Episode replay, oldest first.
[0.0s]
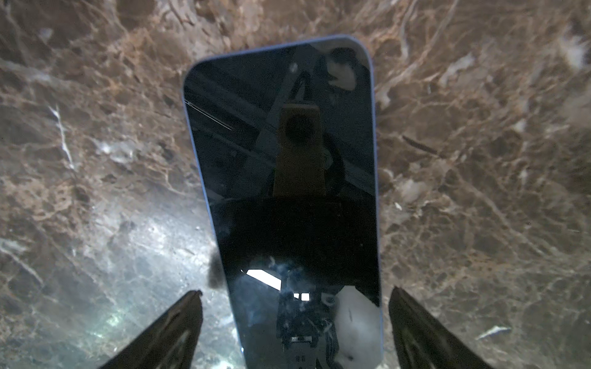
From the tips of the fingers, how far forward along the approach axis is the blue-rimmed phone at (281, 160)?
2.4 cm
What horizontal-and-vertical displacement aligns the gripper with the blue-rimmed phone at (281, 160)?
left: 0.5 cm and up: 5.5 cm
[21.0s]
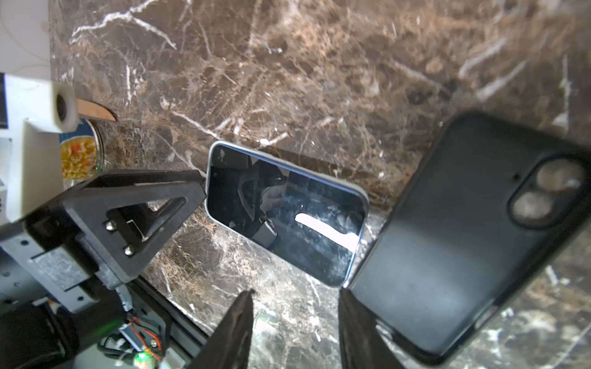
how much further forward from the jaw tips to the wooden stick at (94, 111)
24.4 cm
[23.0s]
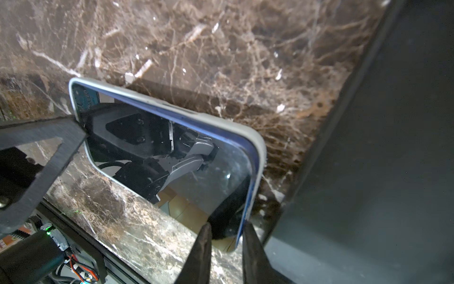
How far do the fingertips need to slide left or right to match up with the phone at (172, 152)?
left: 3.1 cm
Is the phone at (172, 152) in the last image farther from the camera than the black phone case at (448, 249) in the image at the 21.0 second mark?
nope
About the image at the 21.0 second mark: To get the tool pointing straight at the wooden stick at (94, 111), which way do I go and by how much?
left: 28.2 cm and up: 4.1 cm
